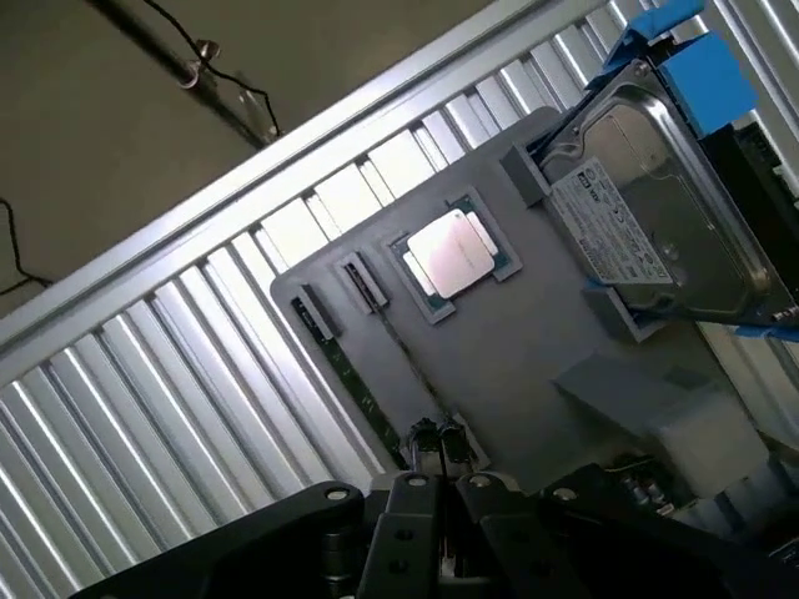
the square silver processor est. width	1.9 inches
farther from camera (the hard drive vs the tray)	the tray
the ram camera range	11.5 inches
